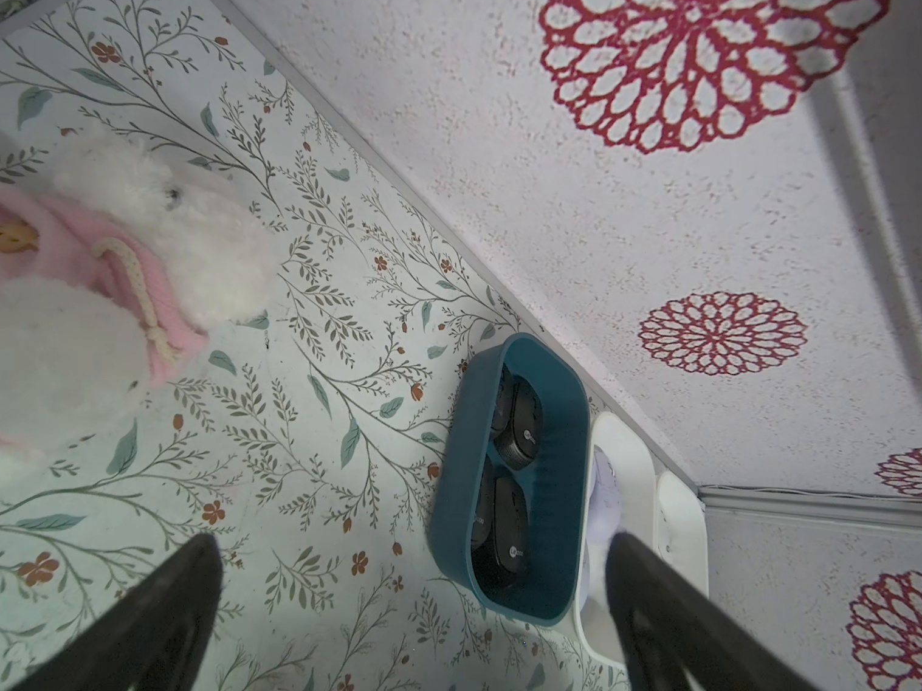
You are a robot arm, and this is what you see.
What's the planar correction from the current tool axis to the small teal bin @ (538, 598)?

Right by 4.6 inches, then down by 12.5 inches

What's the planar correction from the current tool axis to the white plush toy @ (40, 304)?

Left by 4.4 inches, then up by 1.5 inches

What forward advance puts the fingertips level with the small teal bin @ (538, 598)?

About 7.1 inches

How far forward until the jaws are level with the white plush toy @ (40, 304)?

About 1.9 inches

